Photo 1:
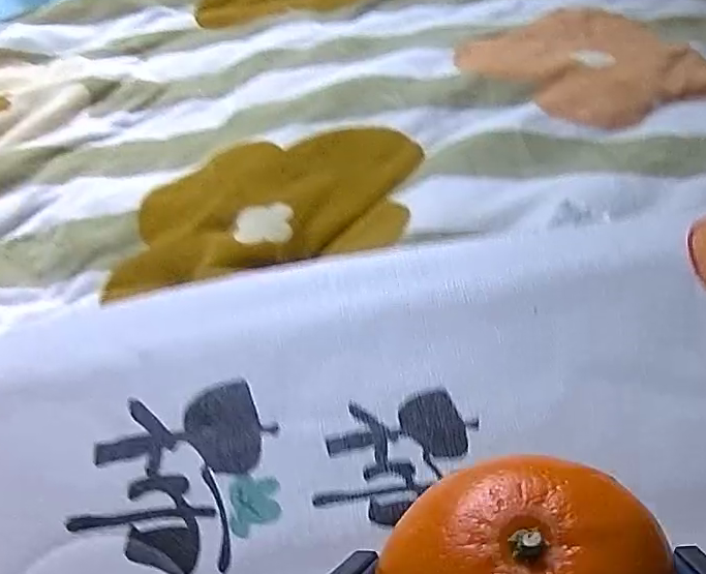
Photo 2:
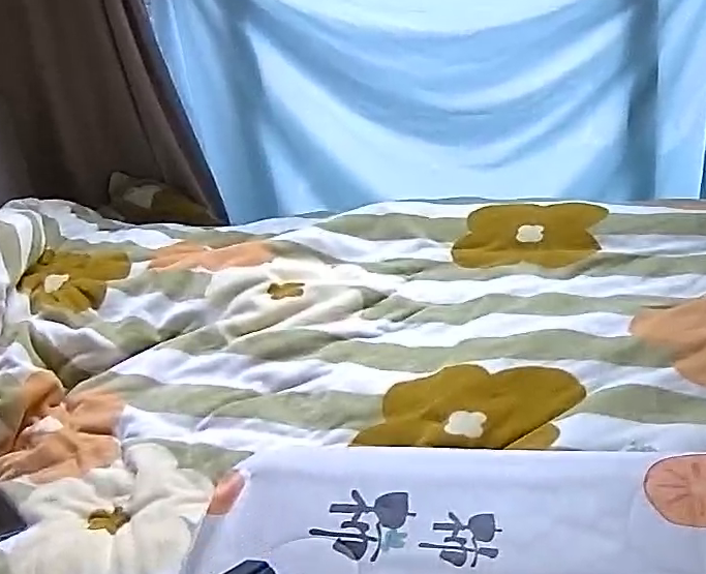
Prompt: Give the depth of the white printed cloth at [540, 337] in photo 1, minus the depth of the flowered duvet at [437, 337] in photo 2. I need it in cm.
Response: -87.7cm

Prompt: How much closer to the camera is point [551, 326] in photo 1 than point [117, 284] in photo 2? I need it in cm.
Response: 110.6cm

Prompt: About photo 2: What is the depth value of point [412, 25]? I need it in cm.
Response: 171.3cm

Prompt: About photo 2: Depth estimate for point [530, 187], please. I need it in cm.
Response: 179.6cm

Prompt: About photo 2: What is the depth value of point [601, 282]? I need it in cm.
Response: 119.5cm

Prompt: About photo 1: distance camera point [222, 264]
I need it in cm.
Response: 62.1cm

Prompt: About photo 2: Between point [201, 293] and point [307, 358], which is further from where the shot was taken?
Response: point [201, 293]

